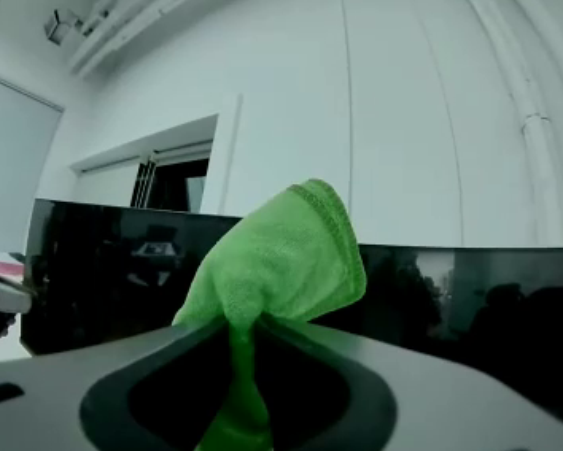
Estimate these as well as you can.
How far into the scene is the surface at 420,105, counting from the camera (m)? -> 0.644 m
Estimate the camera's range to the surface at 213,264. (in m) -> 0.113 m
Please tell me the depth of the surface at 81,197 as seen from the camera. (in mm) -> 1793 mm
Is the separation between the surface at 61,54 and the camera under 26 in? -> no
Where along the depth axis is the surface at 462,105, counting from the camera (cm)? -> 59.1 cm
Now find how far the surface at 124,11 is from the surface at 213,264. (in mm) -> 2192 mm
